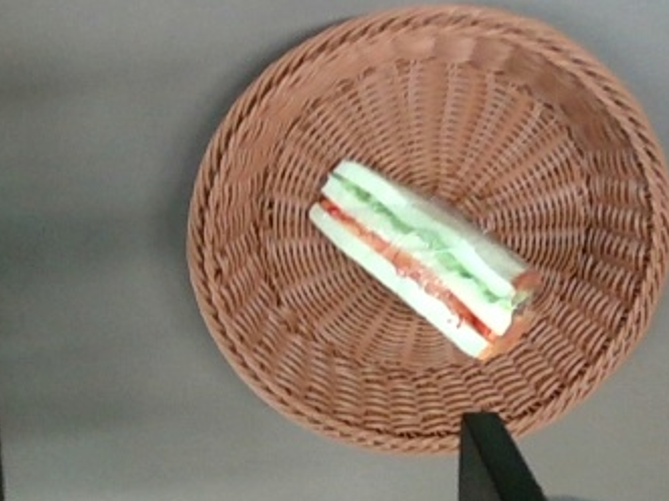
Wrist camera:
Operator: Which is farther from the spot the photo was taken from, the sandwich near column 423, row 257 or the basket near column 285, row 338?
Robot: The farther one is the basket.
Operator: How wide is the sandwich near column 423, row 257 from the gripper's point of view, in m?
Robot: 0.058 m
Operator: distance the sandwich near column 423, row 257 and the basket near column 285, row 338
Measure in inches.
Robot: My estimate is 5.4 in.
